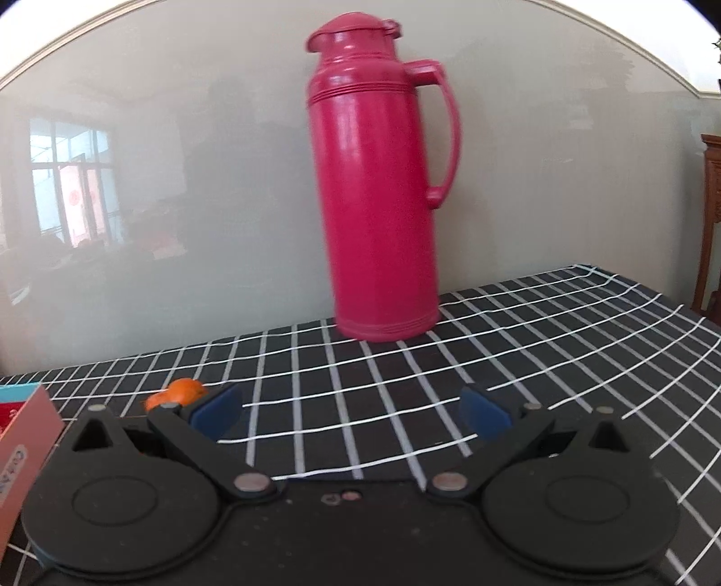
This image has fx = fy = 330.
Camera distance of the tangerine at (x=180, y=391)? about 25.8 cm
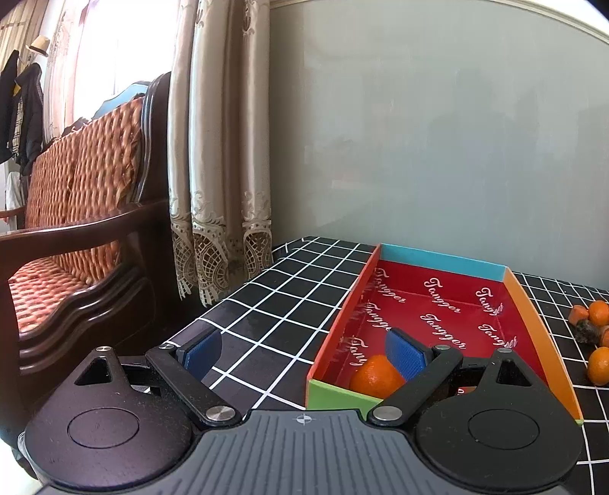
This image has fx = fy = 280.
Camera distance of the cardboard box at (x=541, y=339)? about 16.3 cm
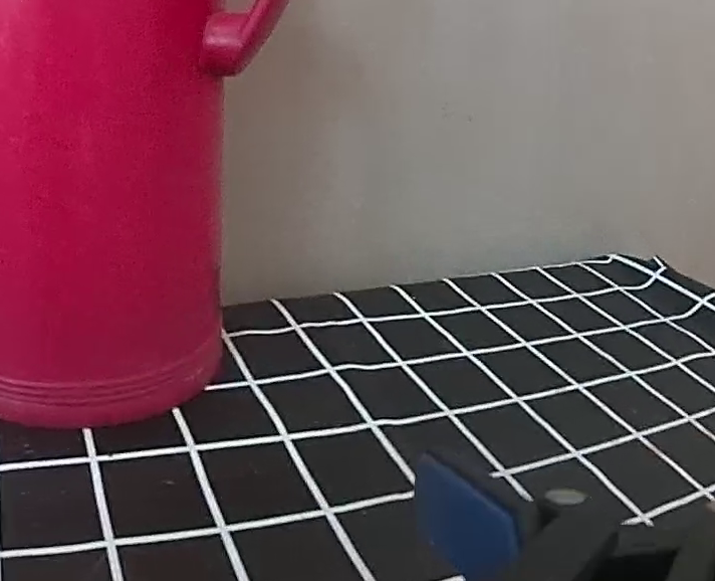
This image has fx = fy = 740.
Camera distance of the tall red thermos at (x=82, y=49)? about 24.7 cm
